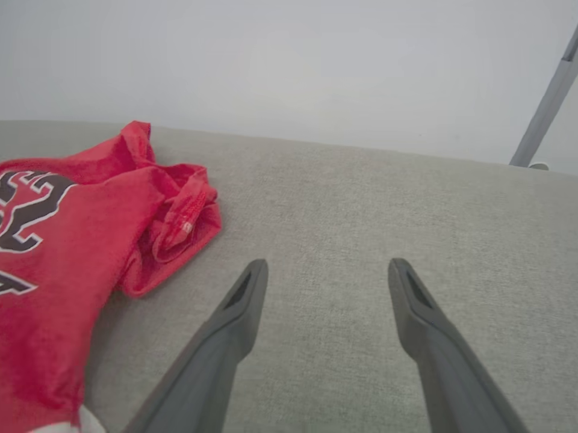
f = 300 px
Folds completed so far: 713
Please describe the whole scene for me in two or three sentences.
A crumpled red fabric item with black lettering edged in white rests on the left side of a mostly empty grey surface. Two dark gripper fingers point in from the bottom, held apart with nothing between them. Behind the surface is a plain pale backdrop, and a grey pole slants up at the top right.
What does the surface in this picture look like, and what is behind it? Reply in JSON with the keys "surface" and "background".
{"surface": "flat, plain grey", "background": "plain pale wall or panel"}
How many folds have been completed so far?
713 folds
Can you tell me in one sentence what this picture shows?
A piece of red cloth with black and white markings lies on the left of a grey surface, with two dark gripper fingers reaching in from the bottom.
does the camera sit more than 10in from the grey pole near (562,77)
yes
